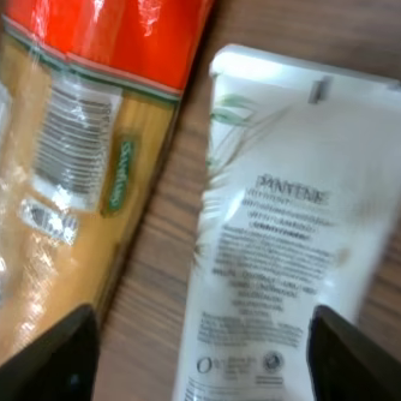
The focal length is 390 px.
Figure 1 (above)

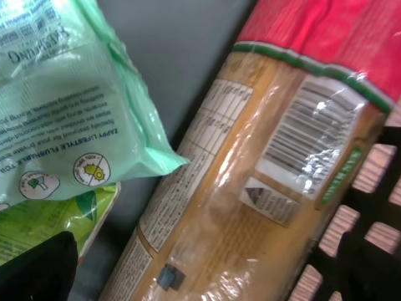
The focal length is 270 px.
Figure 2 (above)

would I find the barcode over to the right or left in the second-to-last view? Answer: left
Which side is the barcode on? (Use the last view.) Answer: right
